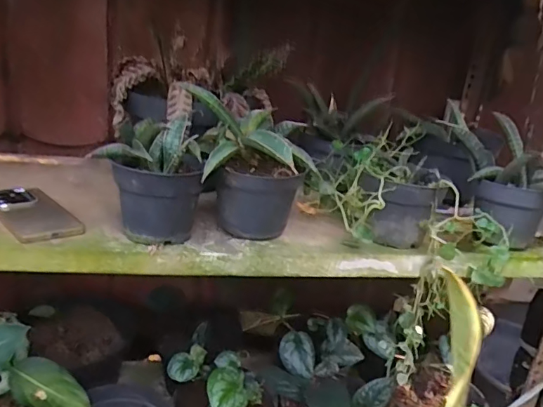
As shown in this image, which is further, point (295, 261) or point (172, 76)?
point (172, 76)

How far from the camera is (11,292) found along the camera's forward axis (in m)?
1.005

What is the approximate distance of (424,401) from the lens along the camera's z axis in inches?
35.20

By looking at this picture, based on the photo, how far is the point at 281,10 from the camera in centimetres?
105.0

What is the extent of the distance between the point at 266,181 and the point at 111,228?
0.687 ft

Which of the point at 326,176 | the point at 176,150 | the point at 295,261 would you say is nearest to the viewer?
the point at 176,150

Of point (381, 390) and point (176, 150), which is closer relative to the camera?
point (176, 150)

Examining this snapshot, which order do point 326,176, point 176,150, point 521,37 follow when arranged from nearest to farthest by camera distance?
point 176,150
point 326,176
point 521,37

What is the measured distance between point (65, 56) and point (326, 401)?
88.5 cm

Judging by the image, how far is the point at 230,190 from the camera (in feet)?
2.029

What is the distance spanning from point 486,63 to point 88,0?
848 millimetres

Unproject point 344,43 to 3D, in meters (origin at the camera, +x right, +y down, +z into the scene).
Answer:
(0.160, -0.352, 1.061)

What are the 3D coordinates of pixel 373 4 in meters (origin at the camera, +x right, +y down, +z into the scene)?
(0.221, -0.433, 1.052)

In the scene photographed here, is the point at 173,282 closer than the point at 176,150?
No

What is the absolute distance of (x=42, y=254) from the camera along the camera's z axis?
564 mm

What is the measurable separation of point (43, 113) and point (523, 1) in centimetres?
98.8

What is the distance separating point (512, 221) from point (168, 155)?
0.478 m

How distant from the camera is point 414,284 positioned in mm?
699

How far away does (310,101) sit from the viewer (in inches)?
33.64

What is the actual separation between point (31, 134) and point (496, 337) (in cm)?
131.2

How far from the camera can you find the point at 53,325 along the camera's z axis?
887 millimetres

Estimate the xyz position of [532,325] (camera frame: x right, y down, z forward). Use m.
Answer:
(0.464, 0.218, 0.862)

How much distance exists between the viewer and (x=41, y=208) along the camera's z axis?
0.646 m
